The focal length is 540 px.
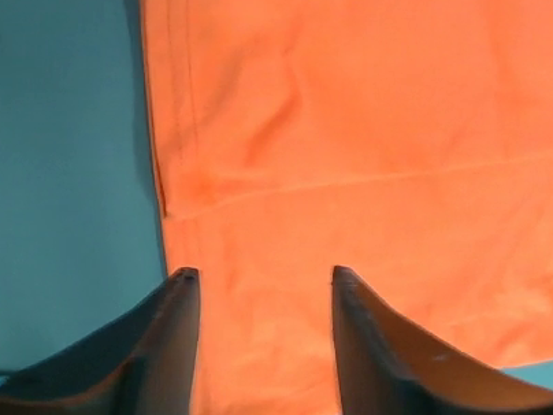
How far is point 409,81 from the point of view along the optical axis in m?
0.24

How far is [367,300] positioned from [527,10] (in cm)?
18.9

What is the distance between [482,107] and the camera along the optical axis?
0.26 metres

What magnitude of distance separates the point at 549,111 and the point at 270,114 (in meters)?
0.15

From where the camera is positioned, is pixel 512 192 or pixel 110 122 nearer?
pixel 110 122

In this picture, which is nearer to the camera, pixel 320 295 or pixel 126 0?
pixel 126 0

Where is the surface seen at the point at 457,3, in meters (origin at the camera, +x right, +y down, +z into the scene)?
(0.076, -0.086, 0.227)

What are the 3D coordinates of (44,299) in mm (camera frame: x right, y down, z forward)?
(-108, 43, 243)

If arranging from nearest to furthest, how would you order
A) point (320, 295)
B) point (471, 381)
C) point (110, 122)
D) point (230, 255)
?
point (471, 381) → point (110, 122) → point (230, 255) → point (320, 295)

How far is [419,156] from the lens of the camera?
10.39 inches

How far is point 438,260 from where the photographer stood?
30.7 centimetres

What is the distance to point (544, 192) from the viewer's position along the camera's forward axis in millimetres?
306

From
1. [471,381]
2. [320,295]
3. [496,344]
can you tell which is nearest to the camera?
[471,381]

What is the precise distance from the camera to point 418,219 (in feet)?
0.93

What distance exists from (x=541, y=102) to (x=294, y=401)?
0.735 feet

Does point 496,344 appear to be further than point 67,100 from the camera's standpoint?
Yes

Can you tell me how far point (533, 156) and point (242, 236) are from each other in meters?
0.16

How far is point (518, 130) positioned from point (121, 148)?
19.7 centimetres

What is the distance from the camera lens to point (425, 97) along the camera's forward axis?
247mm

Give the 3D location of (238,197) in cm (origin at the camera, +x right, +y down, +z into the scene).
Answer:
(-1.7, -0.4, 24.4)

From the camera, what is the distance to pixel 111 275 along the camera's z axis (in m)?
0.25

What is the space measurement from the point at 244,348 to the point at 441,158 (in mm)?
148

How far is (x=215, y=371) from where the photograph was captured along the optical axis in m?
0.30
